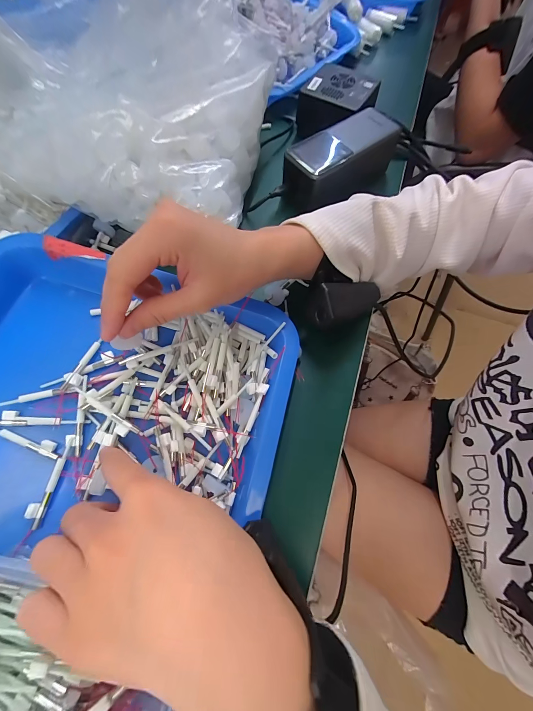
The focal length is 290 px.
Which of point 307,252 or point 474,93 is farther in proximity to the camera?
point 474,93

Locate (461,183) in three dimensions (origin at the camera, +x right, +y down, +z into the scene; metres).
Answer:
(0.170, -0.150, 0.250)

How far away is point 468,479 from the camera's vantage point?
12.39 inches

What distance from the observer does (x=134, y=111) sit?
239mm

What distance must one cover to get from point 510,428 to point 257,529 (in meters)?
0.266

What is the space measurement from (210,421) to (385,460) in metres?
0.309

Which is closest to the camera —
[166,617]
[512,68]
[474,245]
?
[166,617]

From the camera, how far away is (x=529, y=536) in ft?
0.836

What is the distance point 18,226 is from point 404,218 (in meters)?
0.363

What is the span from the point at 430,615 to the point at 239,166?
53.7cm

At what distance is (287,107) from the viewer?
38.1cm

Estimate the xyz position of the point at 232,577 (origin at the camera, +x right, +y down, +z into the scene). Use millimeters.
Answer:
(-14, 91, 118)

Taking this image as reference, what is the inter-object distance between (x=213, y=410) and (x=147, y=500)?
9.5 cm

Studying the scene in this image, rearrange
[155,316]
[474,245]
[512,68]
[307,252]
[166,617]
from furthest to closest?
[512,68] → [474,245] → [307,252] → [155,316] → [166,617]

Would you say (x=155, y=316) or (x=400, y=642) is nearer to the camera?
(x=155, y=316)

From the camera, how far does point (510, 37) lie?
1.505 feet

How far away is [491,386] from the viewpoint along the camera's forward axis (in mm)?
277

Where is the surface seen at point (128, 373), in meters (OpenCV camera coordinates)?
(-0.111, 0.015, 0.230)

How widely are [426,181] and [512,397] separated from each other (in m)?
0.217

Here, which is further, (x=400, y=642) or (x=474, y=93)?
(x=474, y=93)

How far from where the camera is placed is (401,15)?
464 mm

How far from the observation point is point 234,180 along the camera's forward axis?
0.924 ft

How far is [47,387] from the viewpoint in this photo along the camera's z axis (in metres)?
0.223
